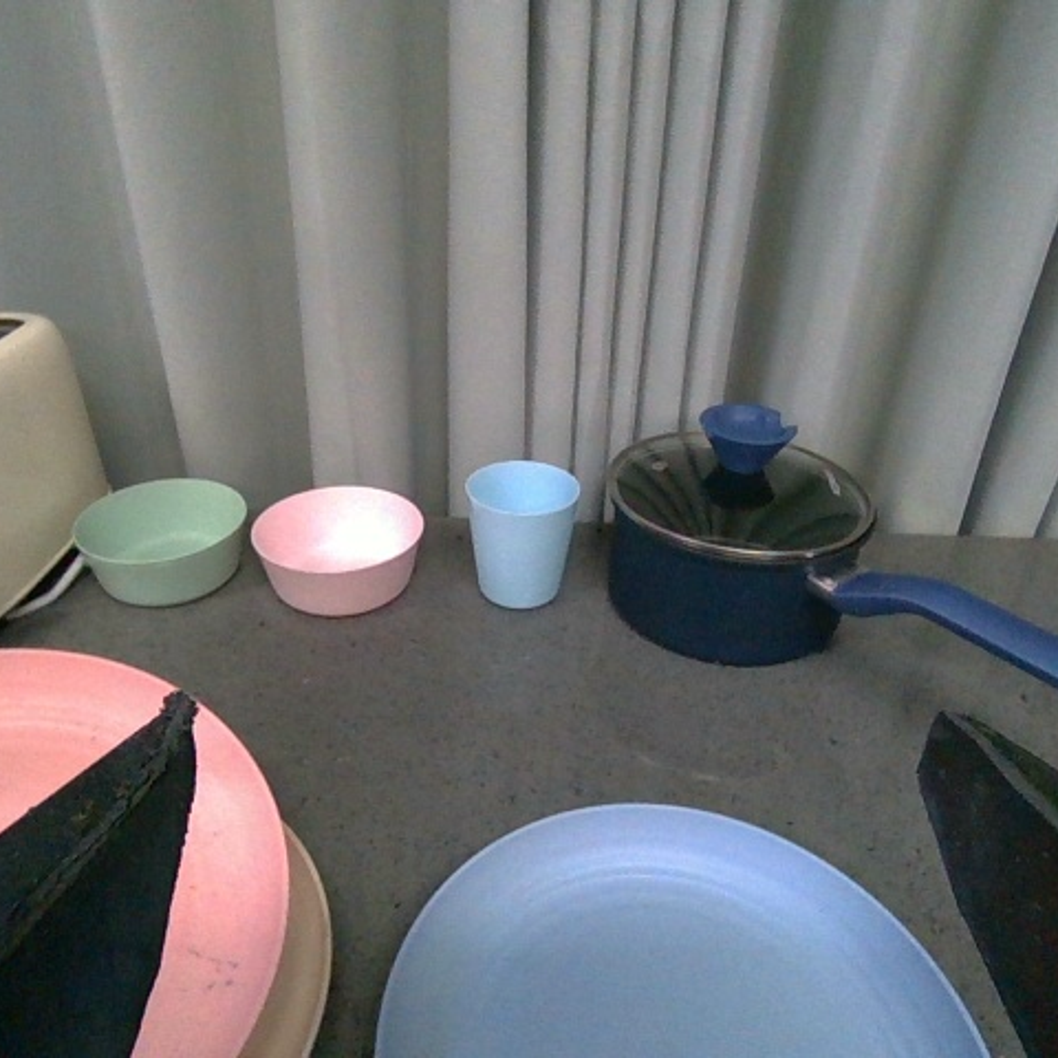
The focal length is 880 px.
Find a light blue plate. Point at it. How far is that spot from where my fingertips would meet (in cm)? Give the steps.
Where the fingertips would meet: pixel (548, 737), depth ≈ 10.0 cm
Light blue plate: pixel (622, 931), depth ≈ 38.0 cm
Forward = object depth - fingertip depth = 38.0 - 10.0 = 28.0 cm
Right of the fingertips ≈ 5.5 cm
Down from the fingertips ≈ 14.8 cm
Total distance = √(forward² + right² + down²) = √(28.0² + 5.5² + 14.8²) = 32.1 cm
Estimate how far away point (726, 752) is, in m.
0.486
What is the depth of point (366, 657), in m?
0.553
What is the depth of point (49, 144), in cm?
60.5
